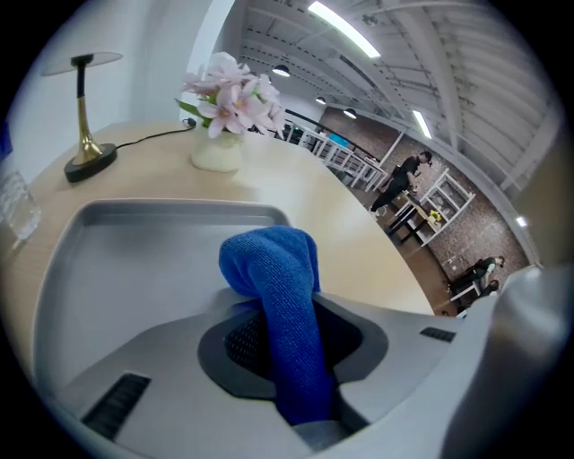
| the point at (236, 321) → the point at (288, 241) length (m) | 0.069 |
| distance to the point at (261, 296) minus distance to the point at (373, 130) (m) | -3.905 |
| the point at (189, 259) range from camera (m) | 0.107 |
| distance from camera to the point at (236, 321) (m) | 0.064 |
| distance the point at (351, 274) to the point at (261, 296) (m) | 0.154 |
